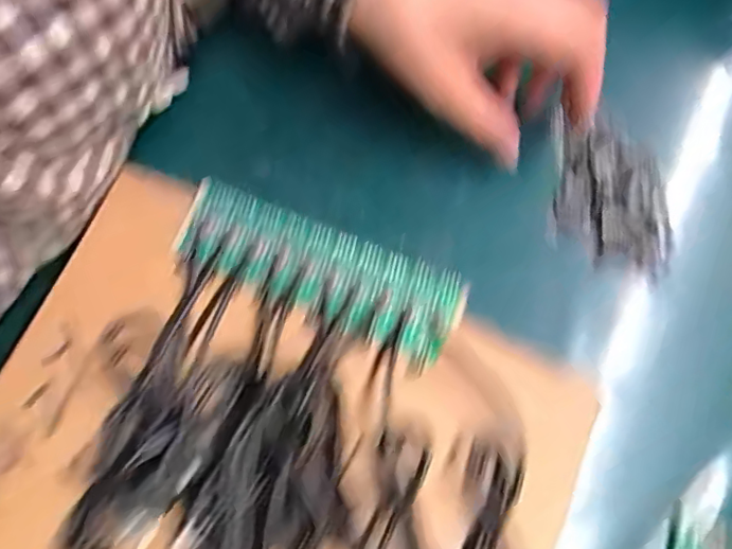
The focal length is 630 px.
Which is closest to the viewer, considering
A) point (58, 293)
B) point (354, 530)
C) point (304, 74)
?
point (354, 530)

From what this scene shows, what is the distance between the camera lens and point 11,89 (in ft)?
0.72

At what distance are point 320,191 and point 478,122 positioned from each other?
0.308 feet

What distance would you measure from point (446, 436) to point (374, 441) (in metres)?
0.03

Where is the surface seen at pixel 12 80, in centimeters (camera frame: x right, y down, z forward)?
(-12.7, -7.0, 21.9)

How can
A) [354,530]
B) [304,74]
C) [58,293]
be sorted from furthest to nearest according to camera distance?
[304,74] > [58,293] > [354,530]

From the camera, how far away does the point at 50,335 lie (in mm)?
290

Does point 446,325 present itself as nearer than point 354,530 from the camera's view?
No

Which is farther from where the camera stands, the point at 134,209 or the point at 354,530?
the point at 134,209

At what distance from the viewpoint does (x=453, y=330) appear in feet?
0.99

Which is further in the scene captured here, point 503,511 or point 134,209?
point 134,209

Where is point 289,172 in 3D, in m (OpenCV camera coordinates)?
(-0.044, -0.058, 0.358)

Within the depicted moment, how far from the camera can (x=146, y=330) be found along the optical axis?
28.1cm

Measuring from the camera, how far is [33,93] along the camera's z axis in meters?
0.23

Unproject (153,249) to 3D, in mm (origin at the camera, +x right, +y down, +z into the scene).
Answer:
(-104, -12, 301)

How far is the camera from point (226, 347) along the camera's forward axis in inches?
11.37

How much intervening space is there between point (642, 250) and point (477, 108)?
0.12 meters

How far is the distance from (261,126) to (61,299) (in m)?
0.14

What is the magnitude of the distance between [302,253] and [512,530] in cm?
15.5

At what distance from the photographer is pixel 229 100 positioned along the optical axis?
362mm

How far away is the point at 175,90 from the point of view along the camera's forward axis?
0.32 m

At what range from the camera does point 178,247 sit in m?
0.30

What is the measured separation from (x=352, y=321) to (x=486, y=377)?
0.219ft
